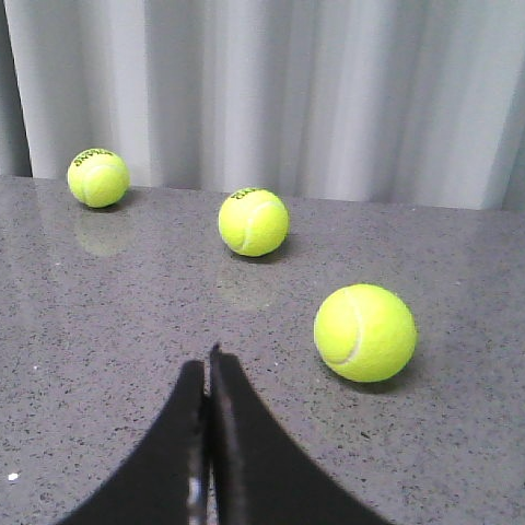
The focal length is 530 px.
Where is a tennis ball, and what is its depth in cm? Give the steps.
Location: (365, 334)
Opposite edges: (313, 333), (418, 333)
Span in pixels = 418 - 313 = 105 px
True span: about 6.8 cm
Depth = focal length * true span / span in pixels = 530 * 6.8 / 105 = 34.3 cm
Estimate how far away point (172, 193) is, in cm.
67.5
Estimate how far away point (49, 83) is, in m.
0.654
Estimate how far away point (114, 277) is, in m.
0.496
